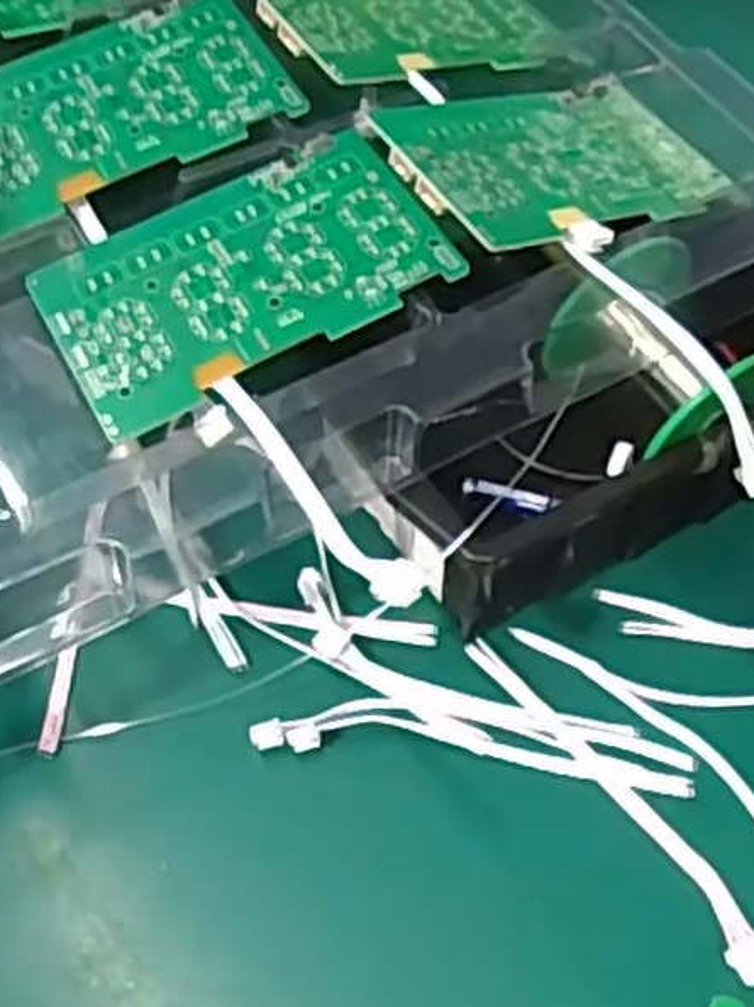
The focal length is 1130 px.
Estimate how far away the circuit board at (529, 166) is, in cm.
42.2
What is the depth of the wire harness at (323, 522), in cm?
32.8
